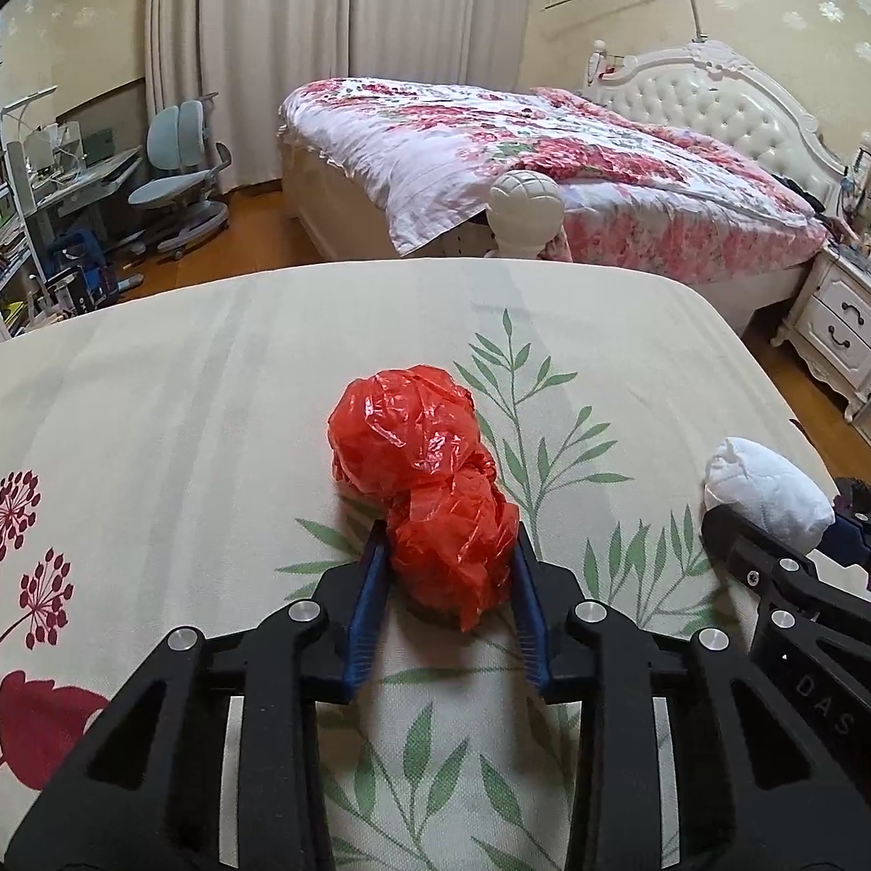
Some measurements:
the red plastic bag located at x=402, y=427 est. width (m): 0.041
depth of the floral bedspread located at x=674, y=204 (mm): 581
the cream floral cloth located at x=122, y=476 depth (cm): 13.6
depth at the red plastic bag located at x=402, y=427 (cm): 10.1
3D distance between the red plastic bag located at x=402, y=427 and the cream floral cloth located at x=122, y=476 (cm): 13.4
